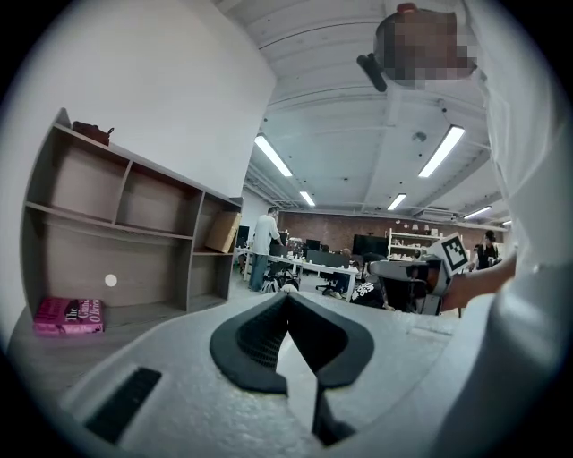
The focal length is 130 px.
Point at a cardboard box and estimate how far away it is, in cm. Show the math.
Position in the image: (221, 232)
Edges: (215, 251), (230, 211)
Size in the image = sqrt((230 - 215)^2 + (251 - 211)^2) = 43 px
Real size ≈ 23.0 cm
Distance = focal length * real size / size in the image = 130 * 23.0 / 43 = 69.5 cm
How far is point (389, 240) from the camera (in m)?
4.102
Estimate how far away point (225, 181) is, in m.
0.782
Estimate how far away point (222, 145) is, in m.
0.714
